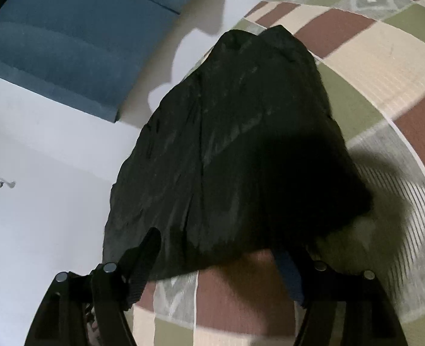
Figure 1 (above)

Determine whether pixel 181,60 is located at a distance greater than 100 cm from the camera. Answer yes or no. No.
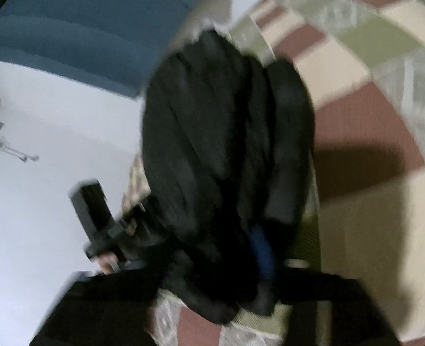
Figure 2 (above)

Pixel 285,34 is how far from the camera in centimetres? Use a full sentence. The z-distance from the camera to pixel 285,34 is 25.4 cm.
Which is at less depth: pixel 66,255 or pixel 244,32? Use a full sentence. Of pixel 66,255 and pixel 244,32, the camera is closer to pixel 244,32.
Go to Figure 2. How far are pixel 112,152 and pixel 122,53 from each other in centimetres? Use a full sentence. The real-world distance between pixel 112,152 and pixel 122,53 is approximately 87.6 cm.
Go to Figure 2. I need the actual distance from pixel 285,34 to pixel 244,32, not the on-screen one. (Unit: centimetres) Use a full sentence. Between pixel 285,34 and pixel 244,32, the distance is 20.2 cm.
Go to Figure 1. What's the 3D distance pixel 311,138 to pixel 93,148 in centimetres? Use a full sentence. The straight-line distance between pixel 311,138 and pixel 93,148 is 110.1 cm.
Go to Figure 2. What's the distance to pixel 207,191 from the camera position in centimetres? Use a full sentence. Pixel 207,191 appears at a camera distance of 14.9 cm.
